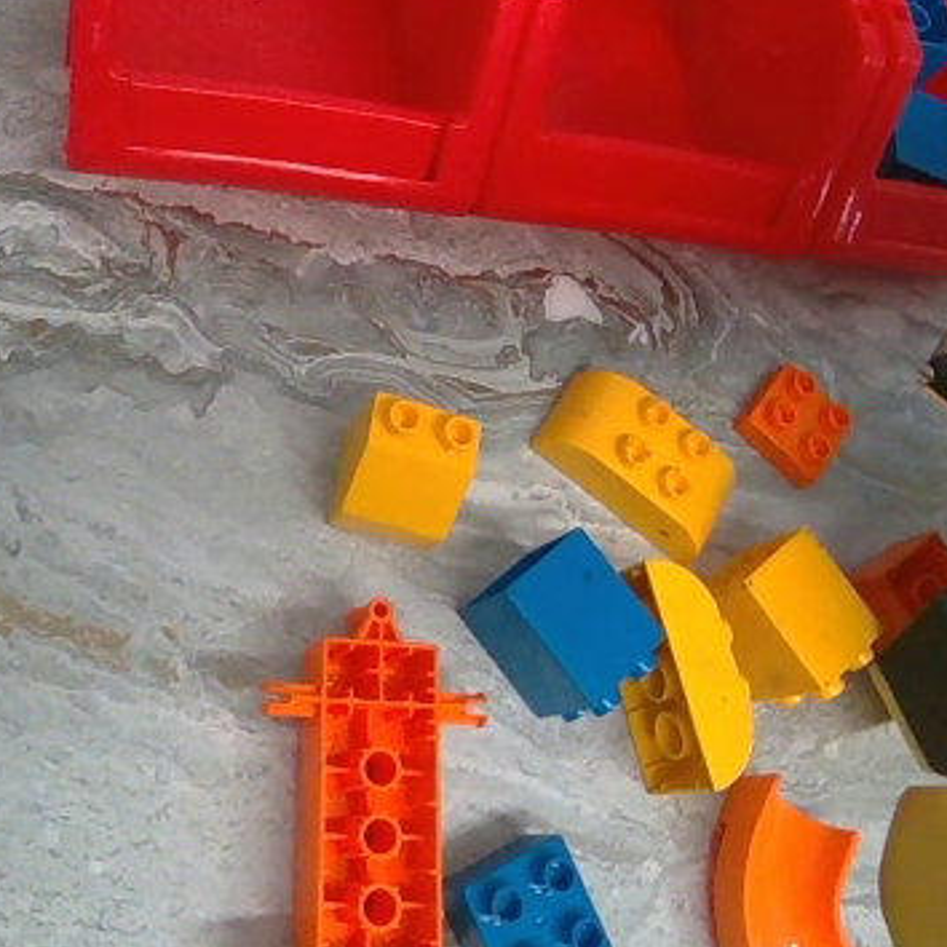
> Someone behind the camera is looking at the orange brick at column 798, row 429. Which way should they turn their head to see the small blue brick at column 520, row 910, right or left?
left
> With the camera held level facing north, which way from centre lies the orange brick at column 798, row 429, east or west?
east
